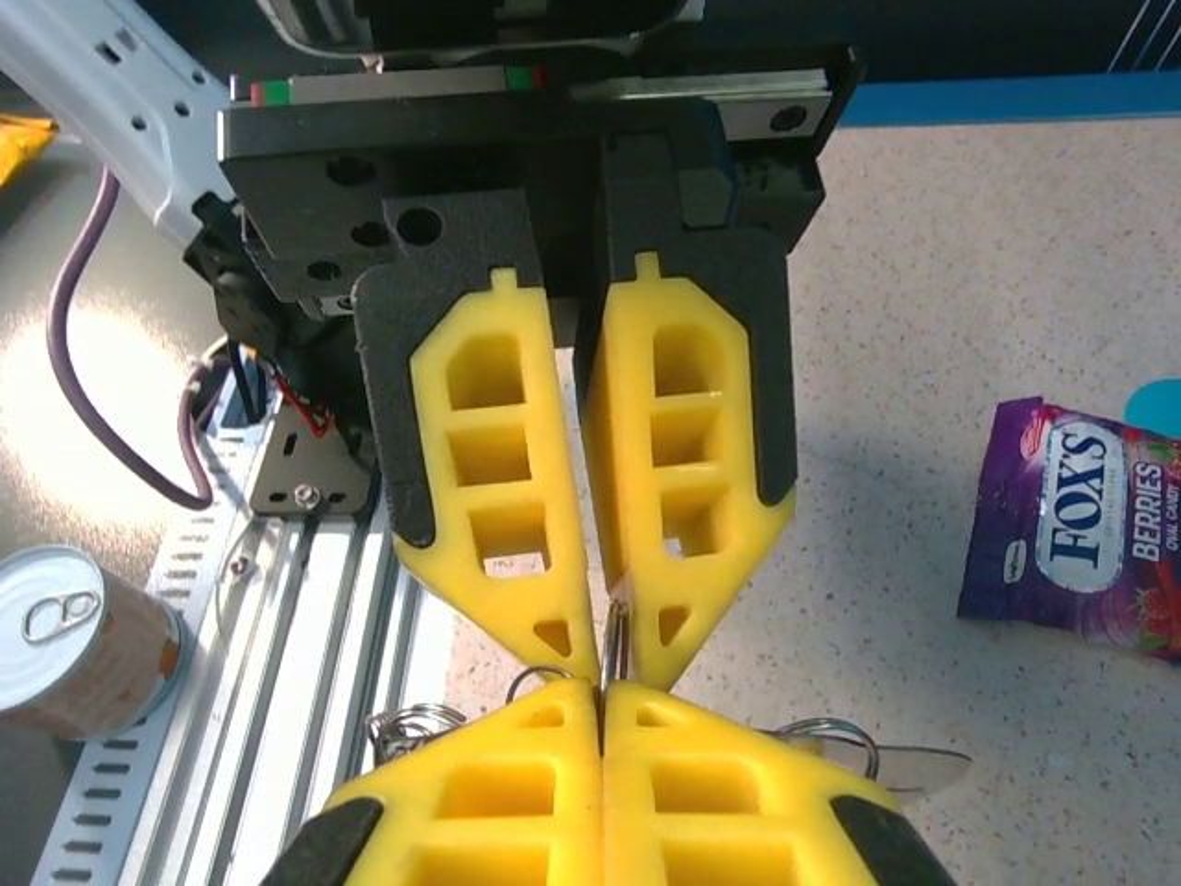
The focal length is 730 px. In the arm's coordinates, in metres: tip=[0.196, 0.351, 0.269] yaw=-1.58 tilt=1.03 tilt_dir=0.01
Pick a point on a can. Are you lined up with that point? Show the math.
Can: at (87, 641)
Where the gripper would land if it went straight down: (624, 850)
Gap right in the picture ≈ -0.225 m
Gap up in the picture ≈ 0.075 m
Picture right, in the arm's axes = (cos(yaw), sin(yaw)) = (cos(-1.58), sin(-1.58)) = (-0.009, -1.000)
Picture up, in the arm's axes = (-sin(yaw), cos(yaw)) = (1.000, -0.009)
Move = gap right · picture right + gap up · picture up = -0.225 · (-0.009, -1.000) + 0.075 · (1.000, -0.009) = (0.077, 0.224) m
Target = tip + move = (0.196, 0.351) + (0.077, 0.224) = (0.273, 0.575) m
Distance to move = √(0.077² + 0.224²) = 0.237 m
Lined up (within 0.02 m)? 0.237 ≥ 0.02, so no
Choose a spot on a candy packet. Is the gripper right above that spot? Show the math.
Candy packet: at (1076, 545)
Where the gripper would land if it went straight down: (624, 850)
Gap right in the picture ≈ 0.220 m
Gap up in the picture ≈ 0.123 m
Picture right, in the arm's axes = (cos(yaw), sin(yaw)) = (cos(-1.58), sin(-1.58)) = (-0.009, -1.000)
Picture up, in the arm's axes = (-sin(yaw), cos(yaw)) = (1.000, -0.009)
Move = gap right · picture right + gap up · picture up = 0.220 · (-0.009, -1.000) + 0.123 · (1.000, -0.009) = (0.121, -0.221) m
Target = tip + move = (0.196, 0.351) + (0.121, -0.221) = (0.317, 0.130) m
Distance to move = √(0.121² + (-0.221)²) = 0.252 m
Lined up (within 0.02 m)? 0.252 ≥ 0.02, so no
